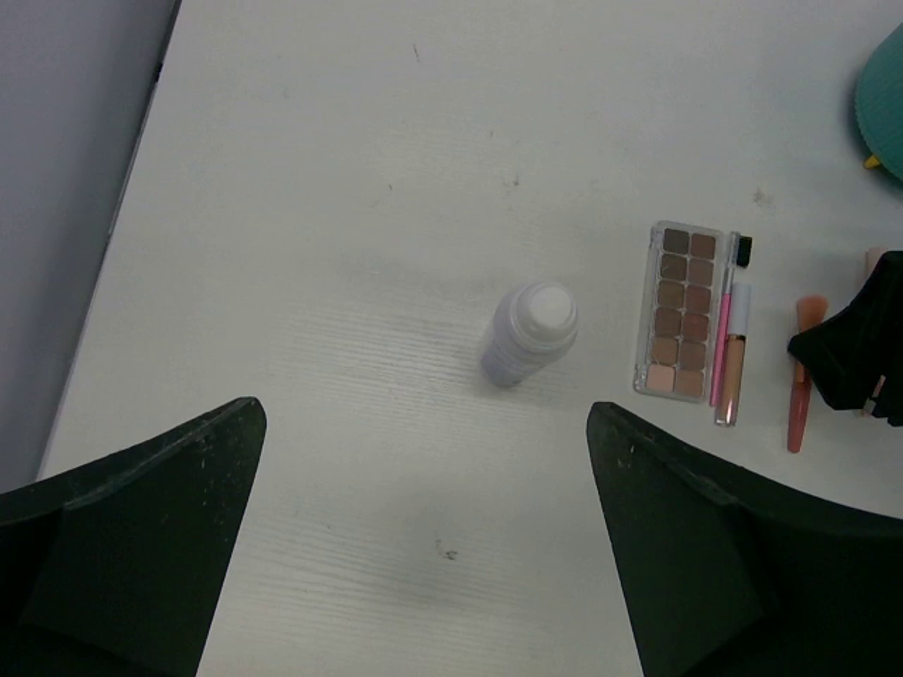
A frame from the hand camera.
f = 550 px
Question: To slide the white bottle seen at (531, 332) away from the brown eyeshadow palette, which way should I push it, right or left, from the camera's view?
Answer: left

Question: Suppose the brown eyeshadow palette were carried across to the other side of the gripper. Would the gripper then be to the right of it, as the camera sees it?
Answer: yes

Question: In 'the brown eyeshadow palette is ___ the camera than the white bottle seen at (531, 332)', which phrase, closer to or farther from, would make the sentence right?
Answer: farther from

